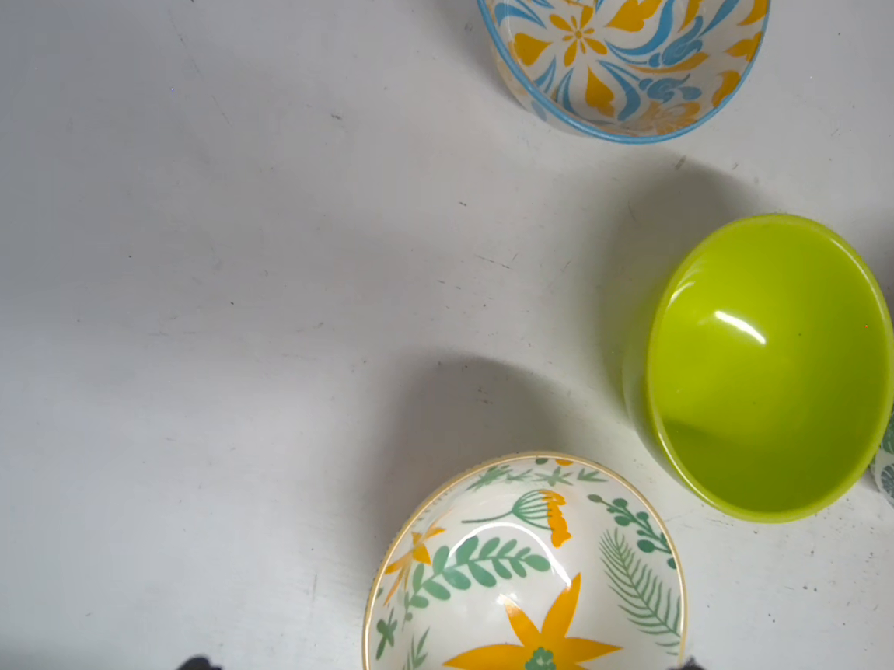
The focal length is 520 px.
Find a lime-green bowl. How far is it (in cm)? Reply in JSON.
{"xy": [771, 358], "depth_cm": 23.9}
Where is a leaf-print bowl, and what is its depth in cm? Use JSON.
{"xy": [528, 598], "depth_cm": 23.1}
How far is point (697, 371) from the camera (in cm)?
24.4
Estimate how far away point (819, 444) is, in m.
0.218
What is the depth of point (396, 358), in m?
0.227
